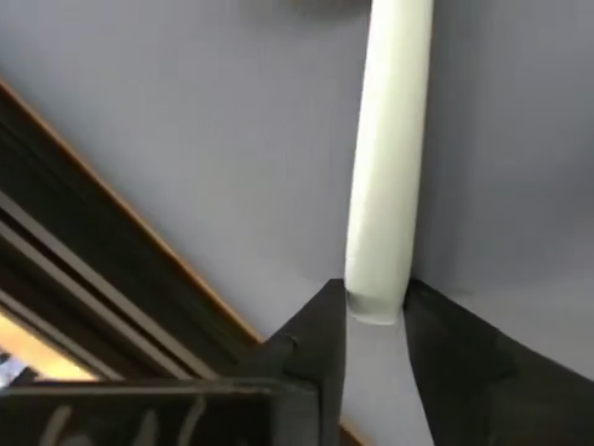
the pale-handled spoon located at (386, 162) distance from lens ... 7 cm
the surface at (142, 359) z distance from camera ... 16 cm
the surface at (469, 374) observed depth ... 6 cm
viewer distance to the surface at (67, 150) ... 12 cm
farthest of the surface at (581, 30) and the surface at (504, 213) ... The surface at (504, 213)
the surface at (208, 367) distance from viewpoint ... 15 cm
